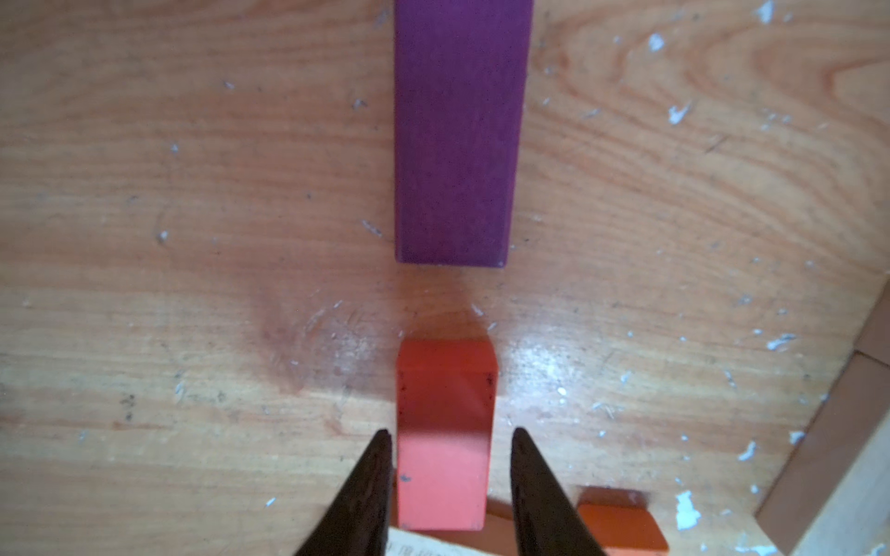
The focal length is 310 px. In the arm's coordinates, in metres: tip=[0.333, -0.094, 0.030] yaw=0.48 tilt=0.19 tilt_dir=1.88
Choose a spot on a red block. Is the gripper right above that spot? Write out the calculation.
Red block: pixel (442, 433)
Spot straight below the gripper: (450, 444)
Offset right in the picture: about -0.003 m
Offset up in the picture: about 0.007 m
Picture right, in the arm's axes = (cos(yaw), sin(yaw)) = (cos(0.48), sin(0.48)) = (0.887, 0.462)
Picture up, in the arm's axes = (-sin(yaw), cos(yaw)) = (-0.462, 0.887)
Move = offset right * picture right + offset up * picture up = -0.003 * (0.887, 0.462) + 0.007 * (-0.462, 0.887) = (-0.006, 0.005) m
New position = tip + move = (0.333, -0.094) + (-0.006, 0.005) = (0.327, -0.089) m
Distance to move = sqrt((-0.006)^2 + 0.005^2) = 0.008 m
Lined up (within 0.02 m)? 0.008 < 0.02, so yes
